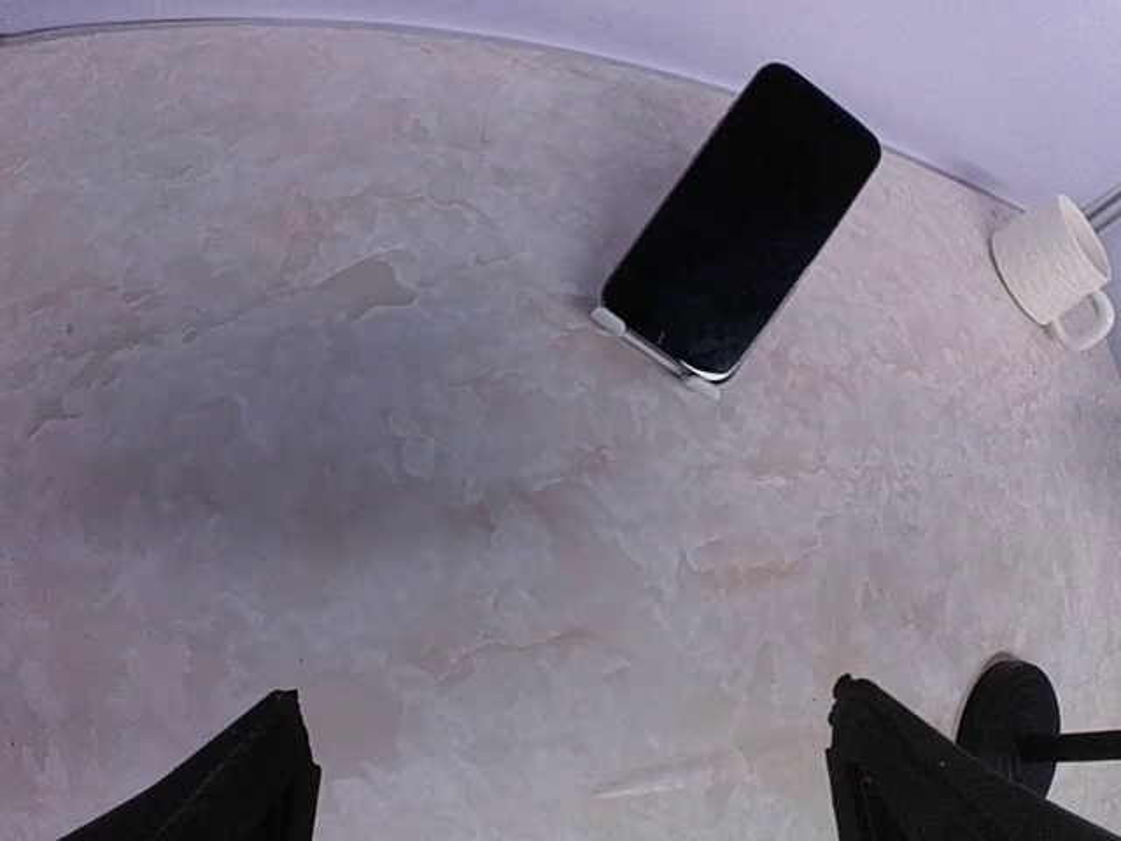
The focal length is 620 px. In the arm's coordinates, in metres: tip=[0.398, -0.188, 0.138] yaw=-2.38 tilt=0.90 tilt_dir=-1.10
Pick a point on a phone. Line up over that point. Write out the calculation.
Phone: at (789, 158)
Where the gripper would land: (450, 695)
Error right in the image ≈ 0.124 m
Error up in the image ≈ 0.212 m
Image right, in the arm's axes = (cos(yaw), sin(yaw)) = (cos(-2.38), sin(-2.38)) = (-0.724, -0.690)
Image up, in the arm's axes = (-sin(yaw), cos(yaw)) = (0.690, -0.724)
Move = error right × image right + error up × image up = 0.124 × (-0.724, -0.690) + 0.212 × (0.690, -0.724) = (0.057, -0.239) m
Goal = tip + move = (0.398, -0.188) + (0.057, -0.239) = (0.455, -0.427) m
Distance to move = √(0.057² + (-0.239)²) = 0.246 m
Lined up to begin with (within 0.02 m)? 0.246 ≥ 0.02, so no
